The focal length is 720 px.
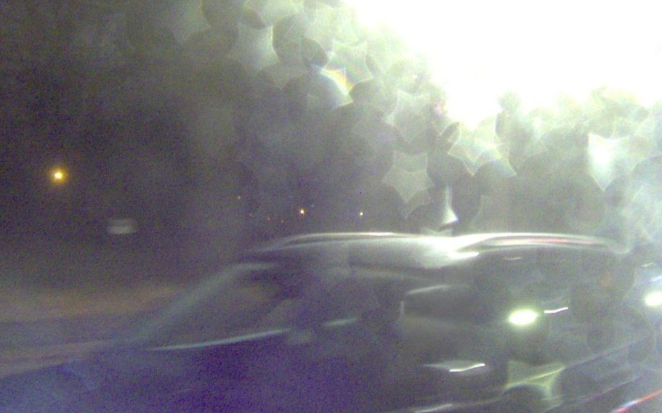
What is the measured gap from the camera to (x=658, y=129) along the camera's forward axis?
1820cm

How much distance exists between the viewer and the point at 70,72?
10032 mm

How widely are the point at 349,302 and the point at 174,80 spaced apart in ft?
23.7

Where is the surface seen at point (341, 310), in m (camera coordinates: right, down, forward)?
(0.05, 0.54, 3.84)

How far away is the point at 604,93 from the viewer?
1547cm

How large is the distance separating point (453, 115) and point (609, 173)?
14042 mm

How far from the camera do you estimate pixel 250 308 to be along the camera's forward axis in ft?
10.8

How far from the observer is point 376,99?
3079 centimetres

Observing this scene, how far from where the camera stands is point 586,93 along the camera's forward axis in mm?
15308

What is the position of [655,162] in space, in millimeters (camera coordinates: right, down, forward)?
(9114, -1189, 20447)

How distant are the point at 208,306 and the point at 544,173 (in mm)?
29970

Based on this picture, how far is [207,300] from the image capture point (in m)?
3.33

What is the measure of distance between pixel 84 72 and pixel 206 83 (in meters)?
1.99

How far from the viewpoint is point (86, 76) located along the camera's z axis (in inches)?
437

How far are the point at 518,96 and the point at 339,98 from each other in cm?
1135

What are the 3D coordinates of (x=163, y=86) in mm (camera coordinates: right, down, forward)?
(-2417, -1647, 10449)

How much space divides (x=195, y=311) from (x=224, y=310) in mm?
132

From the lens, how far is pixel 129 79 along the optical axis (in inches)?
416
